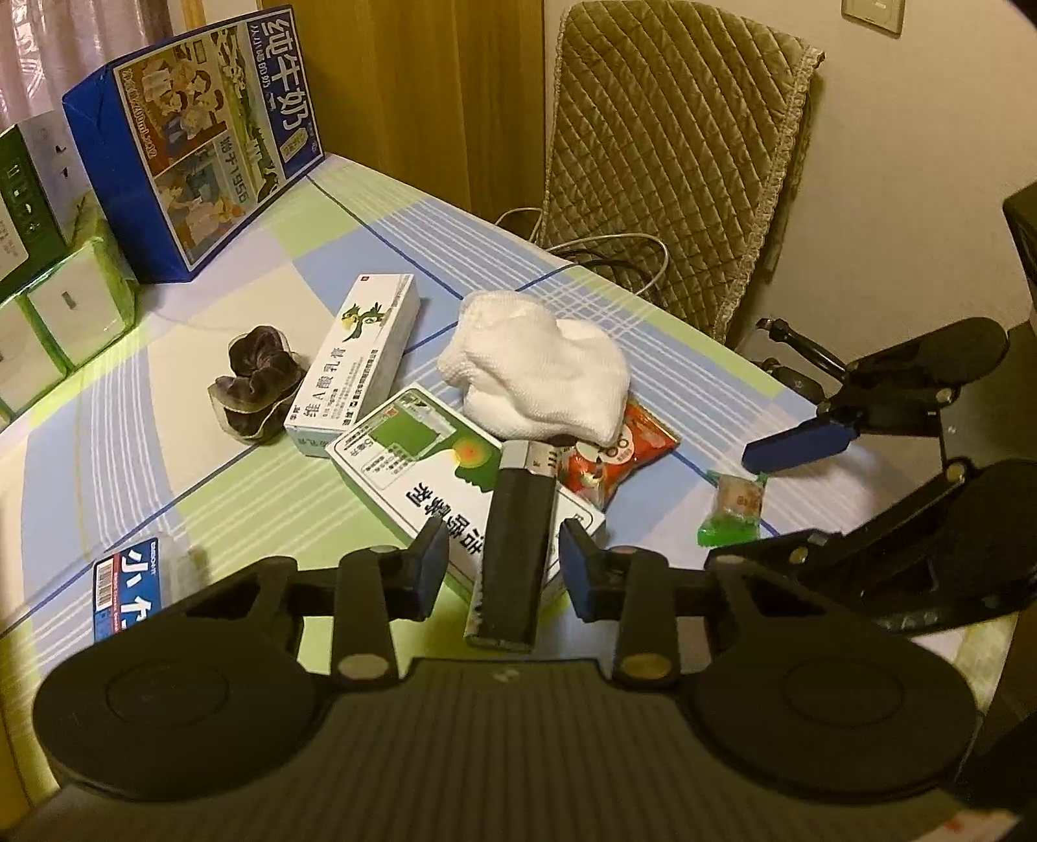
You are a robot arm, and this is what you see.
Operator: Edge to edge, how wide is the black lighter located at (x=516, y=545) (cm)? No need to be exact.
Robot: 2
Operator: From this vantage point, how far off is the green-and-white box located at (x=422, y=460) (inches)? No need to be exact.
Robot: 8
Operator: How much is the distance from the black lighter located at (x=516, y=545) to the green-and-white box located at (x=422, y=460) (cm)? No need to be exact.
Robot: 6
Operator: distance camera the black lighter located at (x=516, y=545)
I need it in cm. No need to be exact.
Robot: 16
